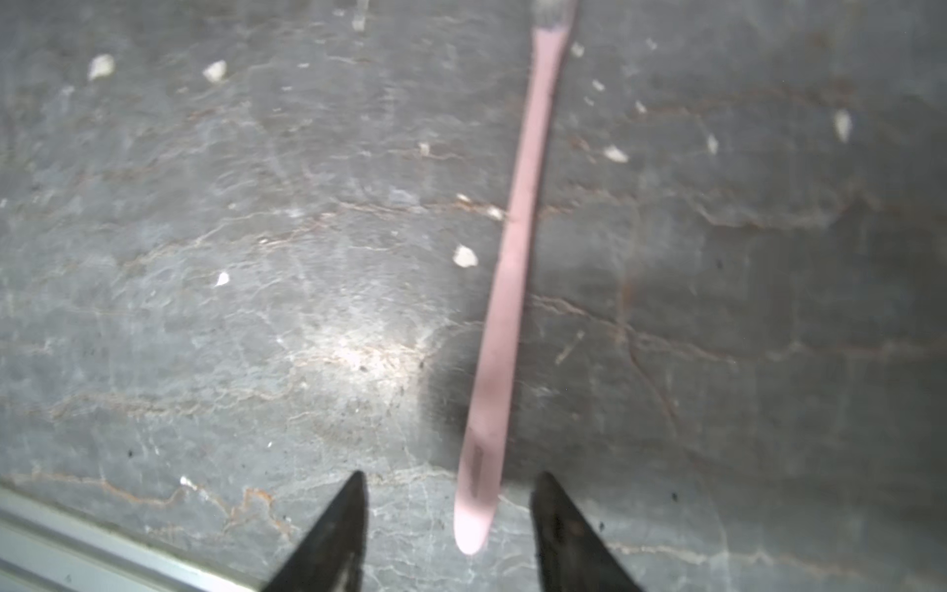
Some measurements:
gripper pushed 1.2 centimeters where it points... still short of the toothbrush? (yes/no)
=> yes
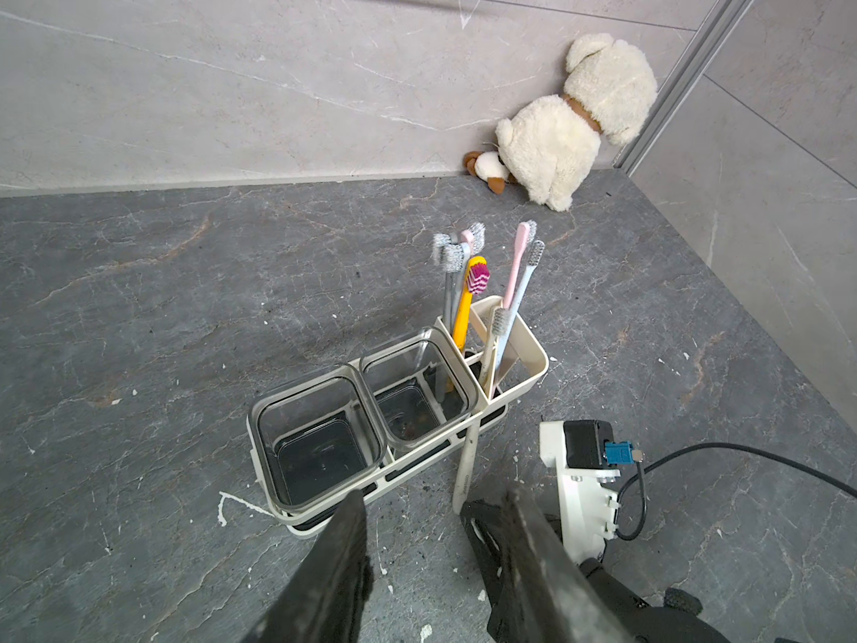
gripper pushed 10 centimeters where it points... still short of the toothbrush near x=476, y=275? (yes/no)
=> yes
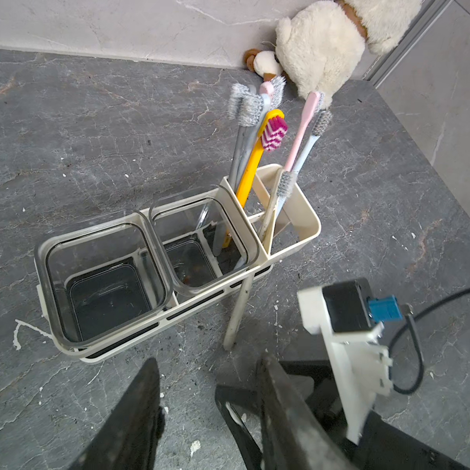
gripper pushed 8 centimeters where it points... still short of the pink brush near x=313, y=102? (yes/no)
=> yes
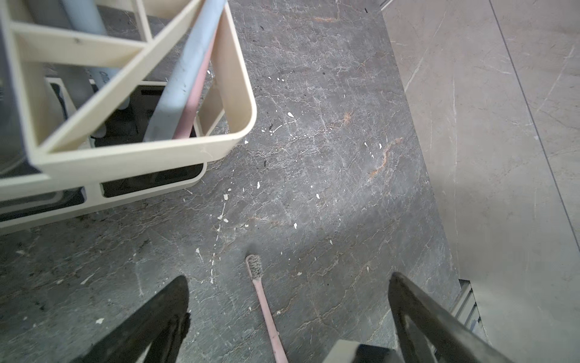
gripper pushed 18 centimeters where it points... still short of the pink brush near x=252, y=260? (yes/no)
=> no
